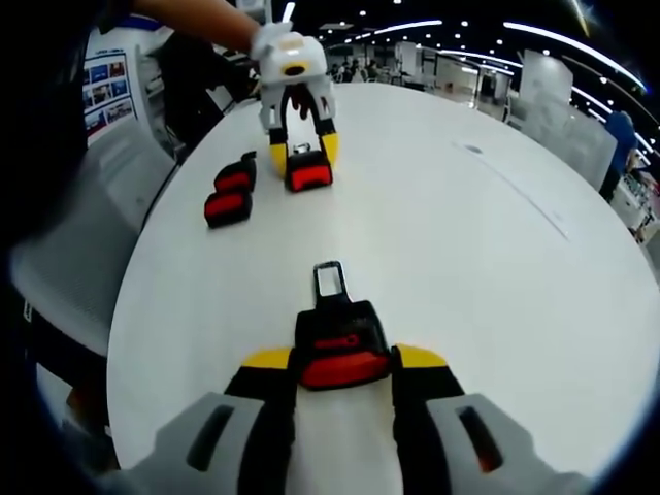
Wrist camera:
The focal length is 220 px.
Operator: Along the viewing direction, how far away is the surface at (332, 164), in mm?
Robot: The depth of the surface at (332, 164) is 266 mm.
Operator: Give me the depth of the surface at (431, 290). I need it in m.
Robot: The distance between the lens and the surface at (431, 290) is 0.150 m.
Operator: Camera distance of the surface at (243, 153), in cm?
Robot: The z-distance from the camera to the surface at (243, 153) is 35.9 cm.
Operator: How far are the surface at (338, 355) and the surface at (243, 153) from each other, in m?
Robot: As the crow flies, the surface at (338, 355) to the surface at (243, 153) is 0.397 m.
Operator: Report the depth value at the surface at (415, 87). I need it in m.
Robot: Looking through the camera, the surface at (415, 87) is about 3.782 m away.
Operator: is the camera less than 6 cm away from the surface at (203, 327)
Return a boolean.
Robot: false
